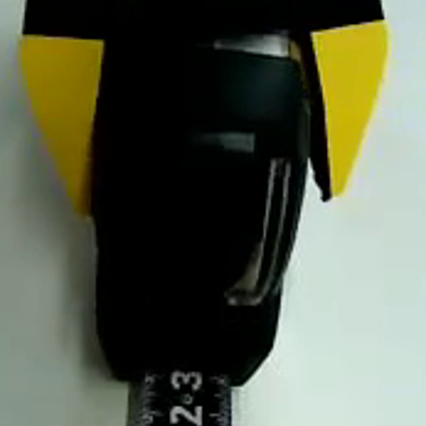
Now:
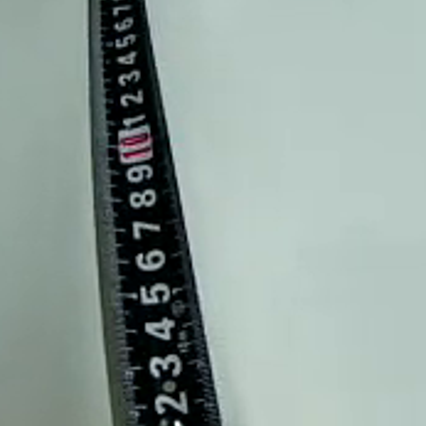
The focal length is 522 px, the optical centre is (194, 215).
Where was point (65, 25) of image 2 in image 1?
out of view
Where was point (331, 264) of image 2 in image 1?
out of view
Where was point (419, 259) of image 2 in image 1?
out of view
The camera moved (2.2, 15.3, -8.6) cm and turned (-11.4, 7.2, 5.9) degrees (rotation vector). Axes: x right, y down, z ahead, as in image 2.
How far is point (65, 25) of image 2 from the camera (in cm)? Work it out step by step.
Match in image 1: out of view, so can't triangulate
Estimated depth ~ 20.1 cm
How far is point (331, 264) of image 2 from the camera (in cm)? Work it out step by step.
Match in image 1: out of view, so can't triangulate
Estimated depth ~ 16.0 cm
